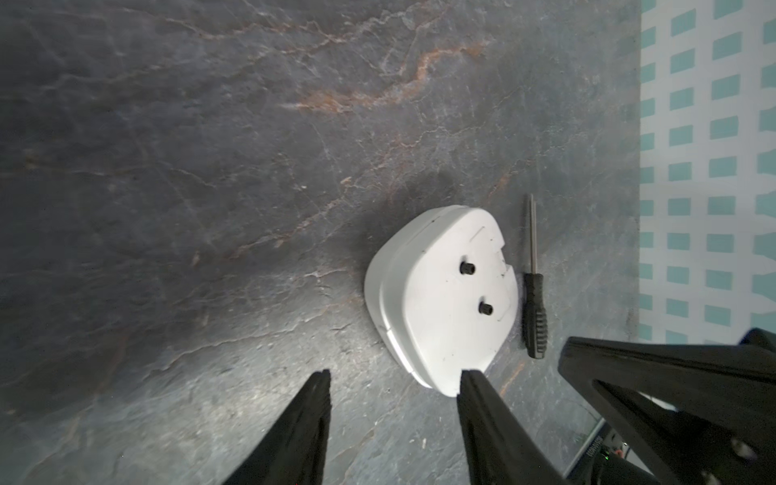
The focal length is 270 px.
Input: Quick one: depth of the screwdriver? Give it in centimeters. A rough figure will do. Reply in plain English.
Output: Around 25 cm.
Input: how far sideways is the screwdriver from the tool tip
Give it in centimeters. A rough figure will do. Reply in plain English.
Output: Should be 13 cm to the right.
